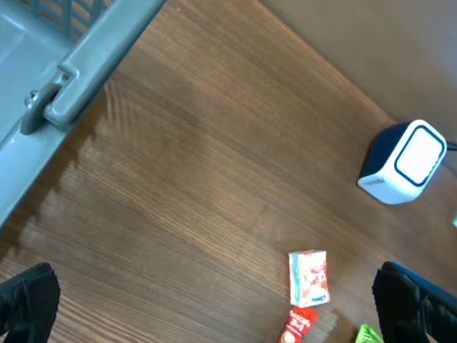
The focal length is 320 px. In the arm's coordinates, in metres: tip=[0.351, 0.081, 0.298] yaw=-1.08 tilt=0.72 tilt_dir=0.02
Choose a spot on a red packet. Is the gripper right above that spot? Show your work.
Red packet: pixel (303, 316)
Going straight down, the gripper lands at: (118, 236)
Gap right in the image ≈ 0.256 m
Gap up in the image ≈ -0.112 m
Image right, in the arm's axes = (cos(yaw), sin(yaw)) = (cos(-1.08), sin(-1.08)) = (0.471, -0.882)
Image up, in the arm's axes = (-sin(yaw), cos(yaw)) = (0.882, 0.471)
Move = gap right × image right + gap up × image up = 0.256 × (0.471, -0.882) + (-0.112) × (0.882, 0.471) = (0.022, -0.279) m
Target = tip + move = (0.351, 0.081) + (0.022, -0.279) = (0.373, -0.198) m
Distance to move = √(0.022² + (-0.279)²) = 0.280 m
Lined up (within 0.02 m)? 0.280 ≥ 0.02, so no
